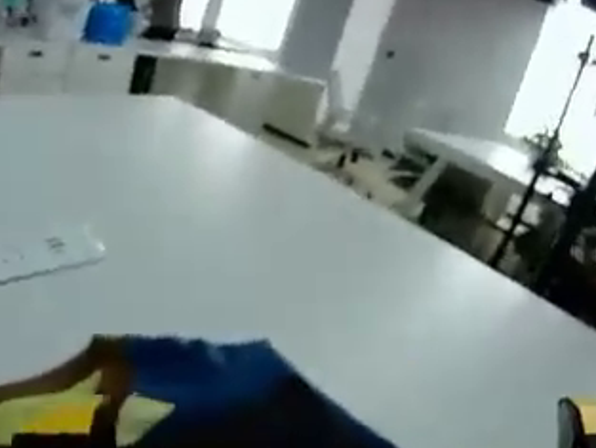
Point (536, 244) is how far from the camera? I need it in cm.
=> Close to 199.6 cm.
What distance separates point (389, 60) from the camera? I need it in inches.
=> That's 180.3 in.
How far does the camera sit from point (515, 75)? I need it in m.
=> The depth is 3.792 m.
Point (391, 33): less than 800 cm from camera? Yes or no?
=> Yes
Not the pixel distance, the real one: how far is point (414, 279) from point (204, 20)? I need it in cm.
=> Roughly 605.4 cm in a straight line.
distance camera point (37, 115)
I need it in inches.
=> It's 22.5 in away.
